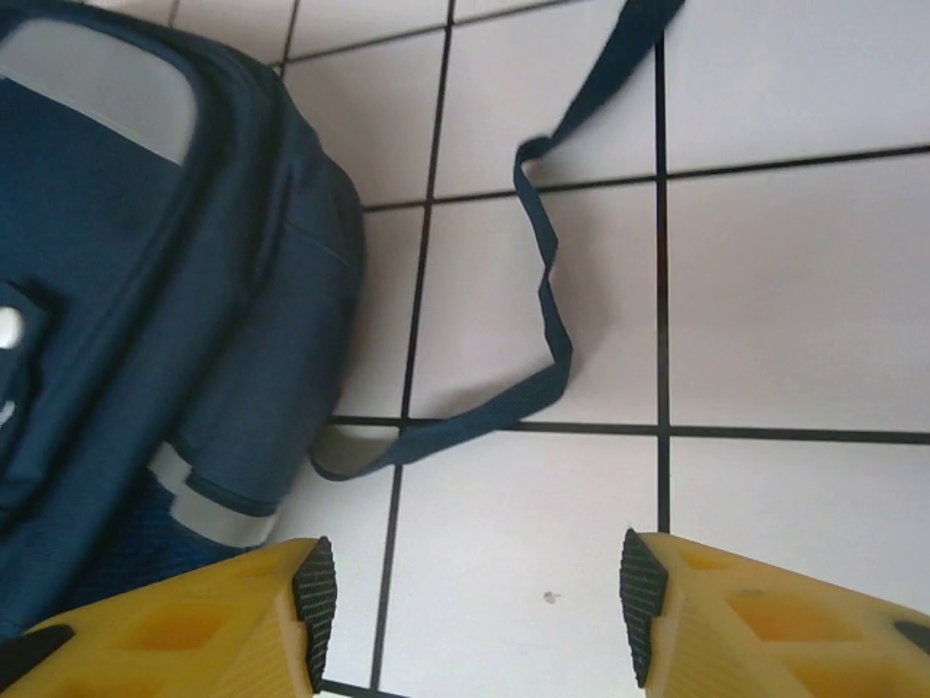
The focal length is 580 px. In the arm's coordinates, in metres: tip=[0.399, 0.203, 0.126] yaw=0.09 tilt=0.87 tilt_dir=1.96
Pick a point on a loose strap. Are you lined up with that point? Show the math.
Loose strap: at (545, 298)
Going straight down, the gripper lands at: (588, 565)
Error right in the picture ~ -0.007 m
Error up in the picture ~ 0.097 m
Picture right, in the arm's axes = (cos(yaw), sin(yaw)) = (cos(0.09), sin(0.09)) = (0.996, 0.090)
Picture up, in the arm's axes = (-sin(yaw), cos(yaw)) = (-0.090, 0.996)
Move = error right * picture right + error up * picture up = -0.007 * (0.996, 0.090) + 0.097 * (-0.090, 0.996) = (-0.016, 0.096) m
Goal = tip + move = (0.399, 0.203) + (-0.016, 0.096) = (0.383, 0.299) m
Distance to move = sqrt((-0.016)**2 + 0.096**2) = 0.097 m
Lined up (within 0.02 m)? 0.097 >= 0.02, so no
